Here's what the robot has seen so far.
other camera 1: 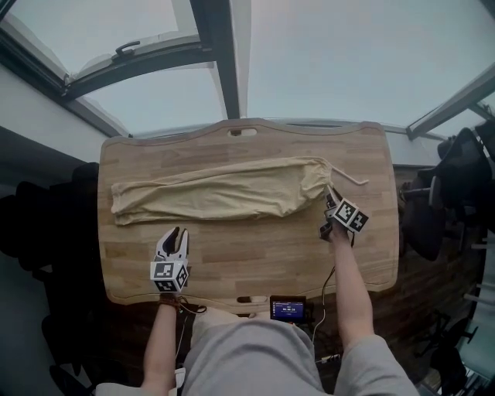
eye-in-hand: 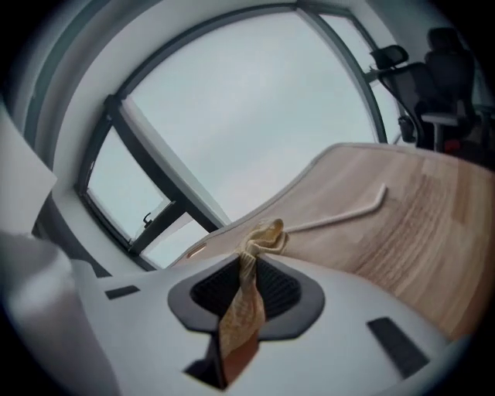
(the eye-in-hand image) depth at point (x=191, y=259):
36.9 cm
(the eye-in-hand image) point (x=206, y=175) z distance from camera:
69.1 cm
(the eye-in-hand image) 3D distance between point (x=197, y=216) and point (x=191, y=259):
32.7 cm
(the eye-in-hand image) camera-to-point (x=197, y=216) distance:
66.3 cm
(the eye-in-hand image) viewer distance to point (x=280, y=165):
71.9 cm
